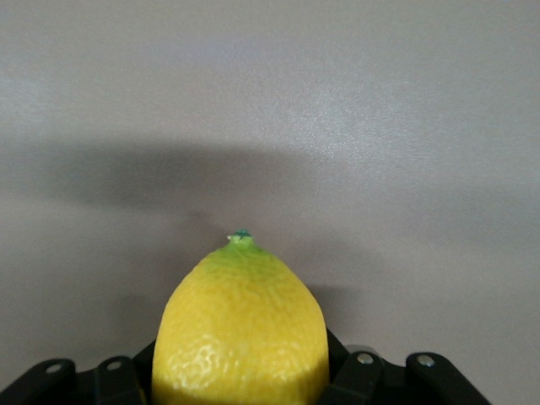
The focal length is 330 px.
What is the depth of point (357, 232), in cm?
17.1
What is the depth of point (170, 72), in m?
0.157
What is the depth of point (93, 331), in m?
0.177
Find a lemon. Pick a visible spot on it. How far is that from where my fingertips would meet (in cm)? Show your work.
Where the fingertips would meet: pixel (250, 322), depth ~ 16.4 cm
Lemon: pixel (242, 341), depth ~ 8.9 cm
Forward = object depth - fingertip depth = 8.9 - 16.4 = -7.5 cm
Right of the fingertips ~ 0.3 cm
Down from the fingertips ~ -2.2 cm
Straight-line distance = sqrt(forward**2 + right**2 + down**2) = sqrt((-7.5)**2 + 0.3**2 + (-2.2)**2) = 7.8 cm
